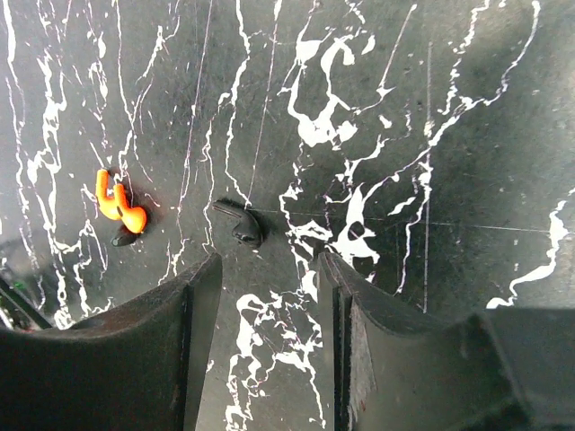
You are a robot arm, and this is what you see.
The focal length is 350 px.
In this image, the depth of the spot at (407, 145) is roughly 126mm.
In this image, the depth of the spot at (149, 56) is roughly 174mm.
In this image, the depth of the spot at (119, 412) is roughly 62mm.
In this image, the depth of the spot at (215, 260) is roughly 137mm.
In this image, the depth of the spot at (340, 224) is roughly 152mm.
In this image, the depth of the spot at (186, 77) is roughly 167mm.
